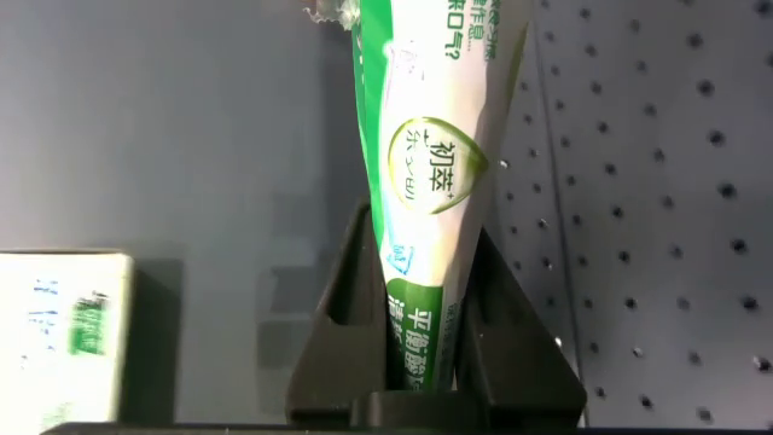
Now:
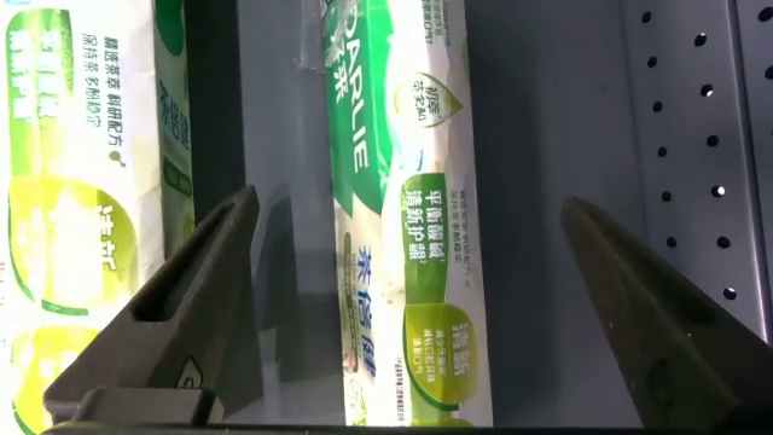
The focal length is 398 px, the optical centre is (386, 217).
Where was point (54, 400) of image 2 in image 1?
on the gripper
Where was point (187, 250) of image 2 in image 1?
on the gripper
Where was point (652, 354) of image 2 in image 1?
on the gripper
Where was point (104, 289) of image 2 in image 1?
out of view
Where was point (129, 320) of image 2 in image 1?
on the gripper
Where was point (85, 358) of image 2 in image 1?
on the gripper
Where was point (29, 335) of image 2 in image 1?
out of view
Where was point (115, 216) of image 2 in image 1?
out of view
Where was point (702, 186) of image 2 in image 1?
out of view
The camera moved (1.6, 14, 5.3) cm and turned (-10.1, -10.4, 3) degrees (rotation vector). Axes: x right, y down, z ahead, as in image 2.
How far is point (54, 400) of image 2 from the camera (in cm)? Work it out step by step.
In image 1: it moves with the camera, so can't triangulate
Estimated depth ≈ 6.2 cm
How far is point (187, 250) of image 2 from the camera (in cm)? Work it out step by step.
In image 1: it moves with the camera, so can't triangulate
Estimated depth ≈ 9.3 cm
